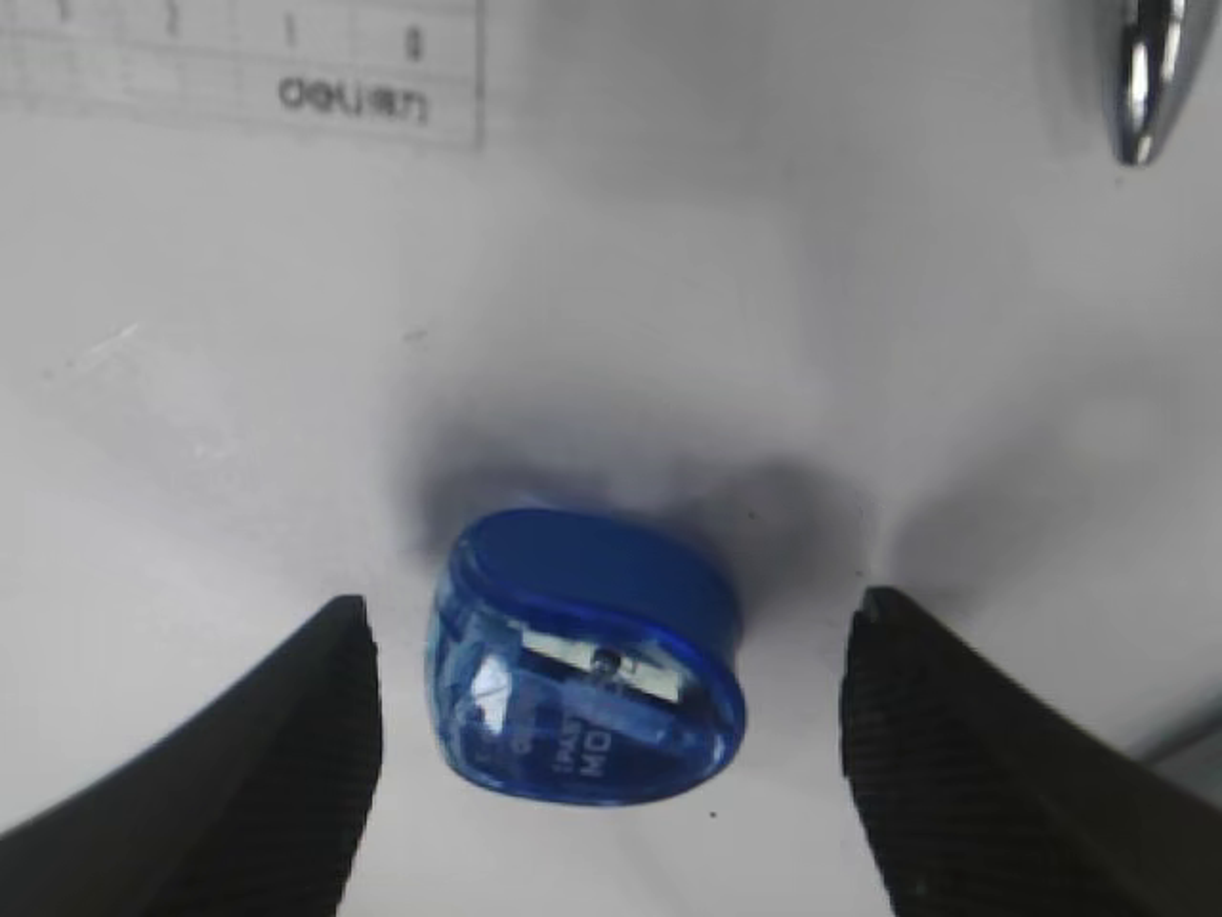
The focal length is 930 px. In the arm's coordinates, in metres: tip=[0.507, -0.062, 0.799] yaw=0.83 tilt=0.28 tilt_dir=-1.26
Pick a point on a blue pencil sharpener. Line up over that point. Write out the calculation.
Blue pencil sharpener: pixel (581, 661)
Where the gripper would land: (605, 618)
Gap right in the image ≈ -0.001 m
Gap up in the image ≈ 0.003 m
Image right, in the arm's axes = (cos(yaw), sin(yaw)) = (cos(0.83), sin(0.83)) = (0.675, 0.738)
Image up, in the arm's axes = (-sin(yaw), cos(yaw)) = (-0.738, 0.675)
Move = gap right · image right + gap up · image up = -0.001 · (0.675, 0.738) + 0.003 · (-0.738, 0.675) = (-0.003, 0.001) m
New position = tip + move = (0.507, -0.062) + (-0.003, 0.001) = (0.504, -0.061) m
Distance to move = √((-0.003)² + 0.001²) = 0.003 m
Lined up to begin with (within 0.02 m)? 0.003 < 0.02, so yes
